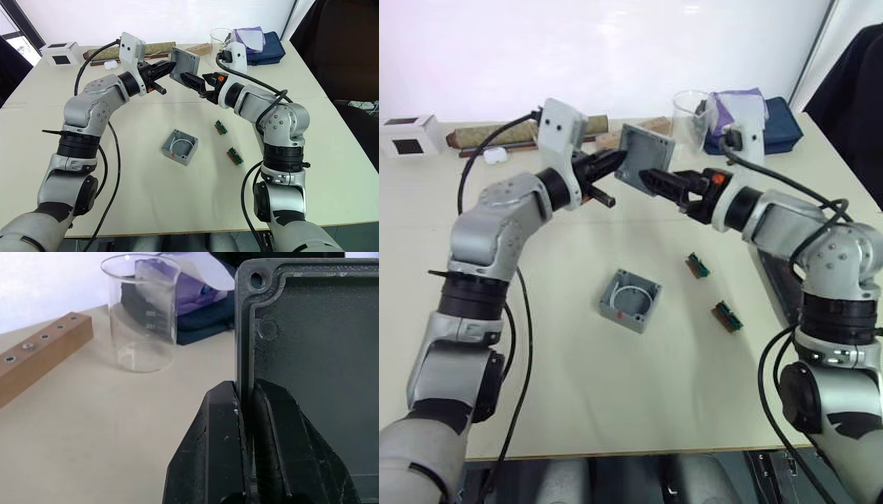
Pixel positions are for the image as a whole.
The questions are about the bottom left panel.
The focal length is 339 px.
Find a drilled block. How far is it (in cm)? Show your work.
Position in the image: (13, 367)
Edges: (8, 349), (30, 385)
Apparent size = sqrt((30 - 8)^2 + (385 - 349)^2) = 42 px
Real size ≈ 4.9 cm
Depth = focal length * real size / apparent size = 339 * 4.9 / 42 = 39.6 cm
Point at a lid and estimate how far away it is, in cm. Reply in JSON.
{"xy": [365, 374], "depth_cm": 10.7}
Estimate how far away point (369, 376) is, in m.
0.107
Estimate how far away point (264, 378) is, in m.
0.104
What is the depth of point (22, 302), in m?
0.692
